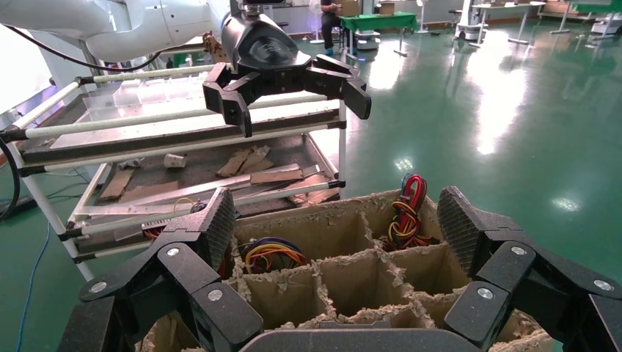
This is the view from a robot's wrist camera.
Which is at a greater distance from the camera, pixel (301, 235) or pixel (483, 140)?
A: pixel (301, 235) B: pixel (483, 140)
B
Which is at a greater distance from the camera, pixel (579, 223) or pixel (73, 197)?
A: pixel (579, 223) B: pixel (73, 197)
B
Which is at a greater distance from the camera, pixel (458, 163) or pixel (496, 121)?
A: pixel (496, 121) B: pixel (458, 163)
A
